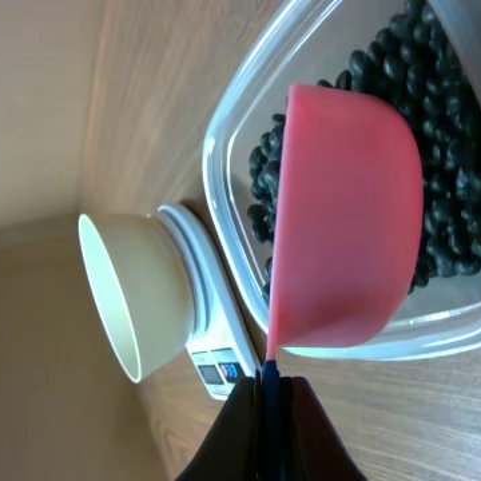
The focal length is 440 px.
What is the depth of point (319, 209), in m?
0.090
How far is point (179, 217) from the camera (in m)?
0.422
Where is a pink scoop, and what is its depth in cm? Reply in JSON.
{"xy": [349, 209], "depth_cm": 9.1}
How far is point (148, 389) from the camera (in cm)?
96.3
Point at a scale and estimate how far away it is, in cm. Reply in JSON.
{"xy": [221, 352], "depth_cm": 42.6}
